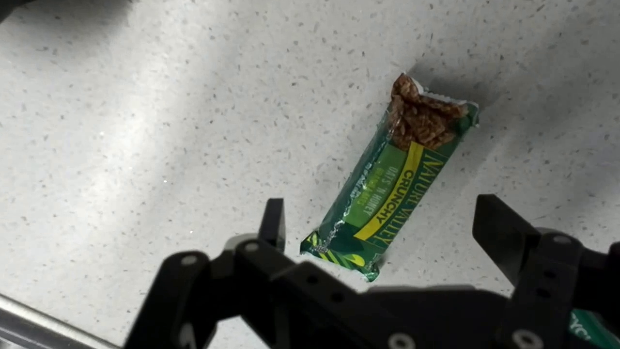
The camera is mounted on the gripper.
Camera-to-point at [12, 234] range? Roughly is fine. 0.24 meters
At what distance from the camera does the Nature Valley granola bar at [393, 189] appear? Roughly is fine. 0.19 meters
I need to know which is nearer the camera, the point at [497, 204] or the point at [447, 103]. the point at [497, 204]
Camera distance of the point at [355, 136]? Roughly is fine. 0.21 meters
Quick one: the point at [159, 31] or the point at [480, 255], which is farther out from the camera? the point at [480, 255]
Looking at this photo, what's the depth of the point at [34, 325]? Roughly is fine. 0.26 meters
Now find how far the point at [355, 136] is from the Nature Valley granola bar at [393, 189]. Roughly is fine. 0.04 meters
